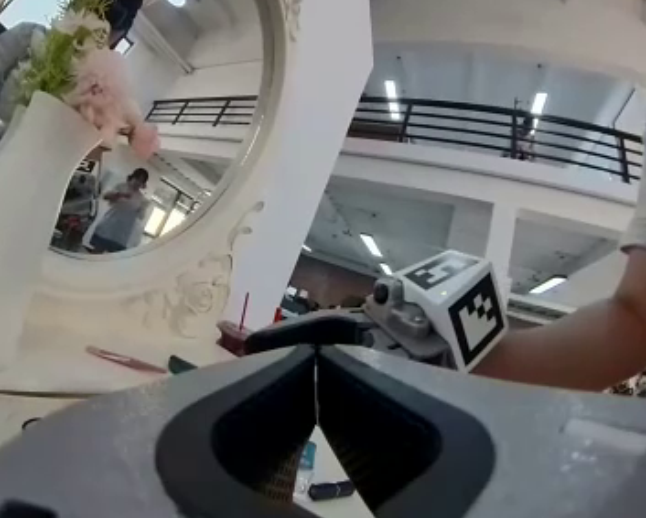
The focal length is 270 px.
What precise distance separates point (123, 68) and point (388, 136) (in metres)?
3.58

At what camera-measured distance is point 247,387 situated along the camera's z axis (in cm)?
7.8

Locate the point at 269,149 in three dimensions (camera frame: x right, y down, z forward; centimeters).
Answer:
(-10.8, -22.1, 52.4)

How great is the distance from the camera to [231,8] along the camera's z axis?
369mm

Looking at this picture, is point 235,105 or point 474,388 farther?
point 235,105

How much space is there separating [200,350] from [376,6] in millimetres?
5462

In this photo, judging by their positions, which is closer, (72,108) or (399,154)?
(72,108)

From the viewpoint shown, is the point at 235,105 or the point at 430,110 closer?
the point at 235,105

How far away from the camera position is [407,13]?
3.29 metres

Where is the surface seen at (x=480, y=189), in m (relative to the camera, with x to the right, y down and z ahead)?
(1.553, -0.642, 2.455)

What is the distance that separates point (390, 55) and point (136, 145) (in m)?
4.81

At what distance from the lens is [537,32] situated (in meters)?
2.60

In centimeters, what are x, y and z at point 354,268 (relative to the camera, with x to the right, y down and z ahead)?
(63.7, 19.4, 569.0)

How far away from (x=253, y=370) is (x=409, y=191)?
9.722 ft

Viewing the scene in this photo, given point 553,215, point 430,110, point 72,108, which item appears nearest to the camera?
point 72,108

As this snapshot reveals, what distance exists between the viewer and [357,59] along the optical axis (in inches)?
33.78

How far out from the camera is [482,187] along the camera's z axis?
245.4cm

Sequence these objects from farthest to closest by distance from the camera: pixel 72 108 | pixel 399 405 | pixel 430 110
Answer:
pixel 430 110 > pixel 72 108 > pixel 399 405

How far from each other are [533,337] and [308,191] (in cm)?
69.7

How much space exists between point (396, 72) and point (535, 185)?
3.02m

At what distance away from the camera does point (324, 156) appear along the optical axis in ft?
2.78

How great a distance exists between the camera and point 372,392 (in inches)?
3.09

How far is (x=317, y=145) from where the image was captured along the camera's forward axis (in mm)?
766
